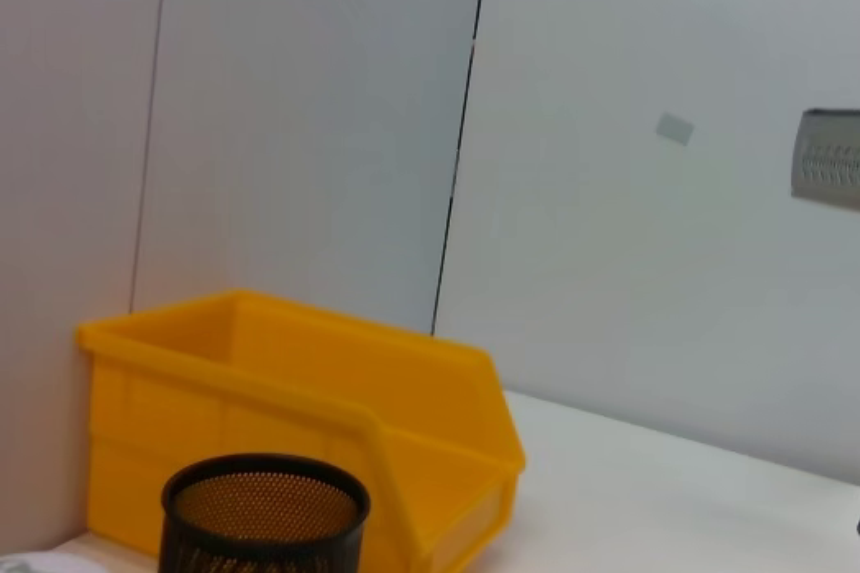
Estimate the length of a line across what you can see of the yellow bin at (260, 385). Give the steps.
Real size ≈ 23.8 cm
Edges: (92, 396), (513, 499)
Size in pixels = √((513 − 92)² + (499 − 396)²) = 433 px
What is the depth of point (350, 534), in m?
0.39
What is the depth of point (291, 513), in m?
0.45
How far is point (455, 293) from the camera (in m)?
0.95
